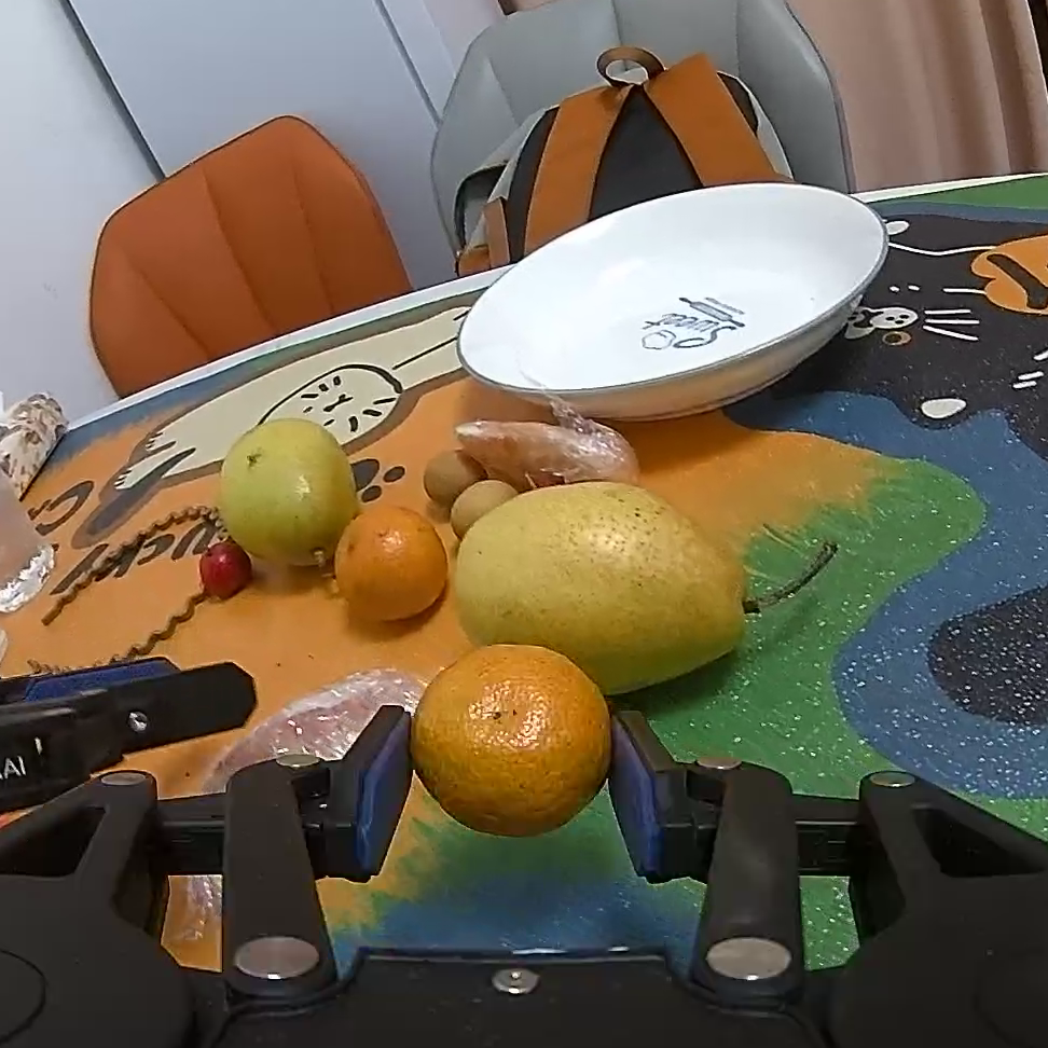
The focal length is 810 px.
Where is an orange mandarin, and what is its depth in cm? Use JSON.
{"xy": [511, 741], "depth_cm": 12.6}
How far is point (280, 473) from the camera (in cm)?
31.6
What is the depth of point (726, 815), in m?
0.085
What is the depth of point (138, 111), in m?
1.073
